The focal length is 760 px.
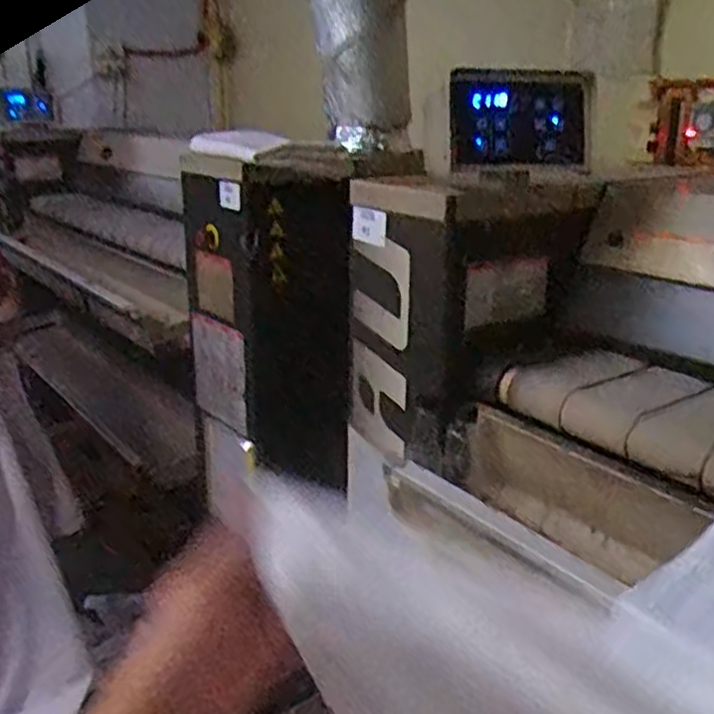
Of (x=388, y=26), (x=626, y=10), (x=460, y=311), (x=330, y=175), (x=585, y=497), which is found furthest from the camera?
(x=626, y=10)

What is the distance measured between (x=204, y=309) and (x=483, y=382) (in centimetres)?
82.2

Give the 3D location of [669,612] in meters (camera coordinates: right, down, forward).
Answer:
(0.307, 0.250, 0.746)

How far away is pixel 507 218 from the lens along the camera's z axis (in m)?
1.14

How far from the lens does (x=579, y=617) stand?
1092 mm

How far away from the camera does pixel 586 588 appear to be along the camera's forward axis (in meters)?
1.08

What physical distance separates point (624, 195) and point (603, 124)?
0.96 m

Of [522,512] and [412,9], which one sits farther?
[412,9]

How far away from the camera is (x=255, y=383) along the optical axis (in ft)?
6.47

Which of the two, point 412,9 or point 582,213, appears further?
point 412,9

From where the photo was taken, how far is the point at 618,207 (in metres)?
1.26

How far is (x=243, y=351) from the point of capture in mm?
1847

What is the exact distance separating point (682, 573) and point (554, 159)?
2.050 ft

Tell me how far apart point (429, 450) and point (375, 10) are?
1.21 meters

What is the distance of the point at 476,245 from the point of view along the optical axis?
1.14m

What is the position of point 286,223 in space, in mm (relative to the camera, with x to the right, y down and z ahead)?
(-161, -307, 1745)

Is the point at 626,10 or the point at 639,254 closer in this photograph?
the point at 639,254

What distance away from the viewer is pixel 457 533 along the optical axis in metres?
1.10

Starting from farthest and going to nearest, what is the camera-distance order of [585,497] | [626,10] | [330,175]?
1. [626,10]
2. [330,175]
3. [585,497]

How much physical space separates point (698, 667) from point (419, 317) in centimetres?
63.8

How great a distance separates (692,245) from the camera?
110.3 cm

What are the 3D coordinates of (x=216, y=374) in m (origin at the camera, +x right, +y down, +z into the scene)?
(-0.343, 0.042, 1.850)

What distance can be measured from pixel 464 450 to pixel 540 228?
363 mm
